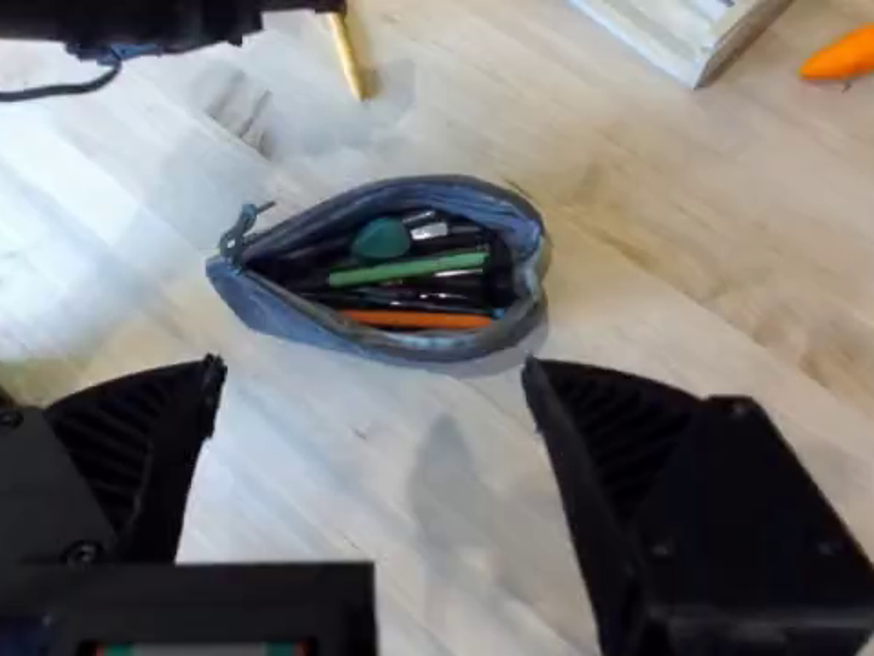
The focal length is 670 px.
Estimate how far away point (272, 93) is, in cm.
54.8
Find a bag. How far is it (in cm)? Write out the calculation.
Pixel: (272, 308)
Edges: (206, 268), (539, 268)
Size in pixels = 539 - 206 = 333 px
Physical size: about 22.7 cm
Distance = focal length * physical size / size in pixels = 670 * 22.7 / 333 = 45.7 cm
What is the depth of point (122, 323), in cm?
55.3
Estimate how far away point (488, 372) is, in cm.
47.2
